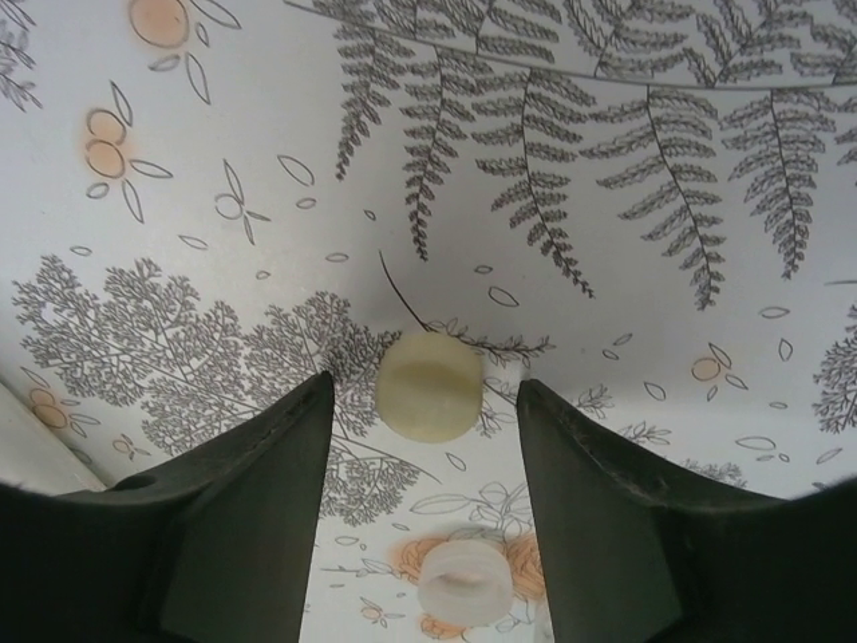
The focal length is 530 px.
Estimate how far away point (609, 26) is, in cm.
10.5
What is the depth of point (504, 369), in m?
0.147
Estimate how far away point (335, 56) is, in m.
0.113
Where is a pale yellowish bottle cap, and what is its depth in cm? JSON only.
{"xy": [429, 386], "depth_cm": 13.8}
